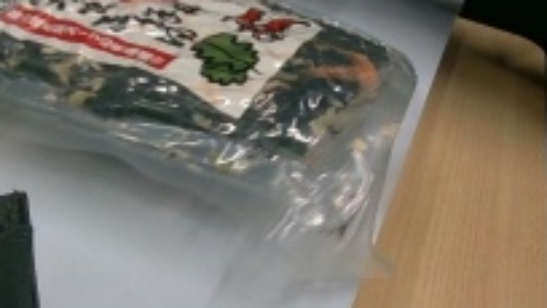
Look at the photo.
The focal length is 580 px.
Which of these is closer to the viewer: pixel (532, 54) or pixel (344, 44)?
pixel (344, 44)

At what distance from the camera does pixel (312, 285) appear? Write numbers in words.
twenty centimetres

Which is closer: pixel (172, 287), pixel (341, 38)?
pixel (172, 287)

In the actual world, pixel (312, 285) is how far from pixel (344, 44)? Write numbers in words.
twelve centimetres

